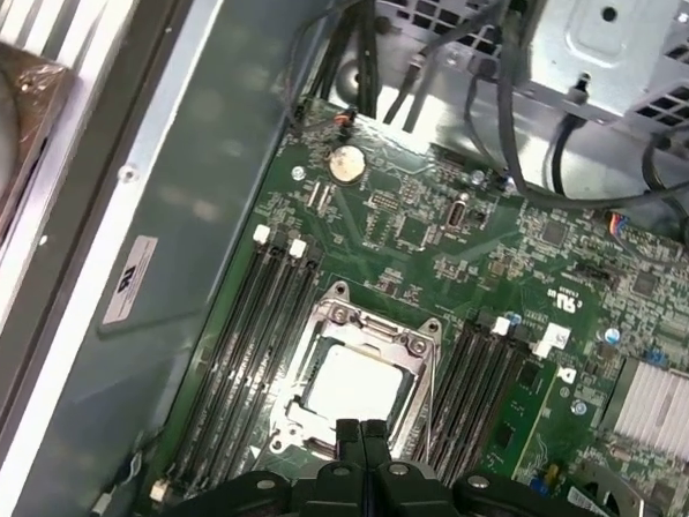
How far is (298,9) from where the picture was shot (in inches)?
8.15

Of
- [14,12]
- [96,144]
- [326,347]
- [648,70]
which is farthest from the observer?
[14,12]

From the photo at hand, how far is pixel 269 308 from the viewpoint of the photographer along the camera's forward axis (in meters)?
0.254

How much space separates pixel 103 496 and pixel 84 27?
0.274 metres

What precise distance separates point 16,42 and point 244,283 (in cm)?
21.4

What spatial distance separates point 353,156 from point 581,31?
119 millimetres

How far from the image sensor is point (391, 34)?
0.279 meters

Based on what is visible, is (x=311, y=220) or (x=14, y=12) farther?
(x=14, y=12)

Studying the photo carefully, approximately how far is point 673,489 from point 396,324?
0.591 feet

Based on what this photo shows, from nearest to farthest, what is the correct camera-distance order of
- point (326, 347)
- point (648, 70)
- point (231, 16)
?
point (231, 16), point (648, 70), point (326, 347)

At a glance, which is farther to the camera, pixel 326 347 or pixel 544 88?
pixel 326 347

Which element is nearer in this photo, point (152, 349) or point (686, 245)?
point (152, 349)

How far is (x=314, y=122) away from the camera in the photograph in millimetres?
259

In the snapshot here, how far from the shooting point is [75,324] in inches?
4.24

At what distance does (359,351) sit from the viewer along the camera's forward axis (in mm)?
249

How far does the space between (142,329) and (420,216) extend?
15.6cm

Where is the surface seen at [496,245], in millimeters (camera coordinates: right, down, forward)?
(86, -7, 259)

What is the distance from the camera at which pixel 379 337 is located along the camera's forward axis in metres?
0.251

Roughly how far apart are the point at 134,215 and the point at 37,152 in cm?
22.7

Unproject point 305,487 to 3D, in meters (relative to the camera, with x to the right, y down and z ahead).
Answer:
(-0.010, 0.056, 0.110)

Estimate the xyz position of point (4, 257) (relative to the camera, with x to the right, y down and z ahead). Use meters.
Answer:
(-0.214, 0.000, 0.280)

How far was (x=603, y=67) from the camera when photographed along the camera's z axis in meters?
0.180

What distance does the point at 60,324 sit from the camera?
0.108 meters
